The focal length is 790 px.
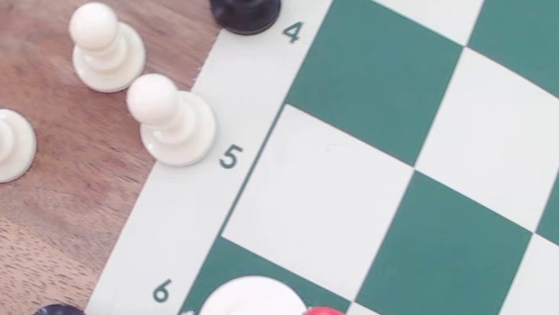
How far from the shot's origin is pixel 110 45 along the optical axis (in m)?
0.176

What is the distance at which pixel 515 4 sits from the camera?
0.206 m

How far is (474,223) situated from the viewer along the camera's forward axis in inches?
7.68

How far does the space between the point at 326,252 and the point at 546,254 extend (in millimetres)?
60

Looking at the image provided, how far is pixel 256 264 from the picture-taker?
19.0 cm

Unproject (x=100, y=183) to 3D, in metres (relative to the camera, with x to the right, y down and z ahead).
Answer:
(-0.045, 0.007, 0.193)

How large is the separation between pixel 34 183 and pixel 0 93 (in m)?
0.026

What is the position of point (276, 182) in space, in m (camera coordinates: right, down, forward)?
(-0.001, 0.006, 0.194)

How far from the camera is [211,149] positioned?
195mm

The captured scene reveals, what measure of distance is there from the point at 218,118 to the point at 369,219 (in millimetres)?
46

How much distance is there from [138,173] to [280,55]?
0.047 meters

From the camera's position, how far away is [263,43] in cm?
20.1

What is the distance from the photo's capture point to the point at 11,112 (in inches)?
7.48

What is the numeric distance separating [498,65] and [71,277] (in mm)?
125

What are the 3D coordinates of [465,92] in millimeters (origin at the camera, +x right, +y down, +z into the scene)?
(49, -17, 201)

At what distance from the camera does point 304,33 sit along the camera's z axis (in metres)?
0.201

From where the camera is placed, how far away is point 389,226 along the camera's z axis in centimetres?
19.4

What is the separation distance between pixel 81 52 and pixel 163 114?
0.124 ft
